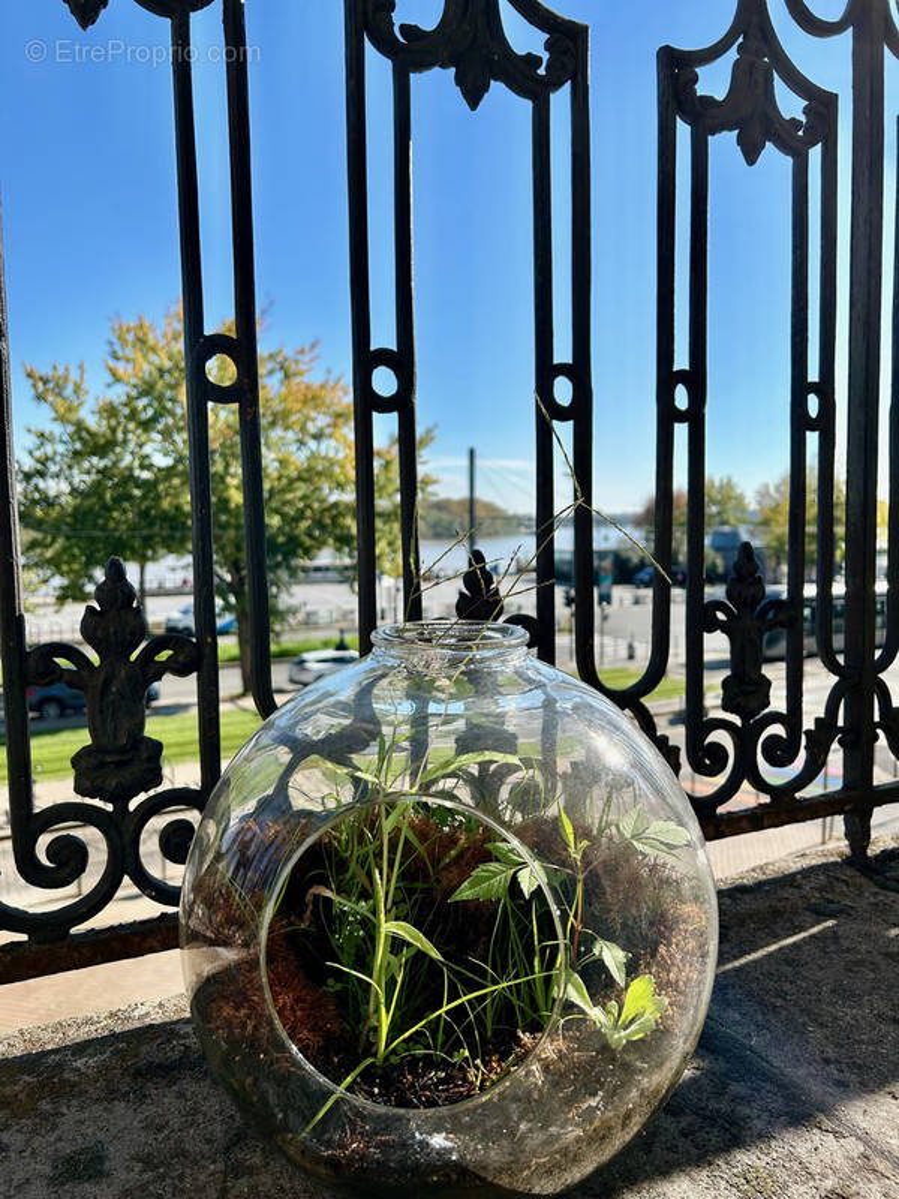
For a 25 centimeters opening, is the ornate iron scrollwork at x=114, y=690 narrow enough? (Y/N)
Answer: Y.
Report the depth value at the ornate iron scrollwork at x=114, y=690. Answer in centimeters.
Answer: 77 centimeters, roughly.
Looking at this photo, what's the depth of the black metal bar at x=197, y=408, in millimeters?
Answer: Looks like 796 millimeters.
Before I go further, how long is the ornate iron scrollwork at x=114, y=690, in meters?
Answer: It comes to about 0.16 meters.
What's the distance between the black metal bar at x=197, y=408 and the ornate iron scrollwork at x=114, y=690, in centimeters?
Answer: About 19 centimeters apart.
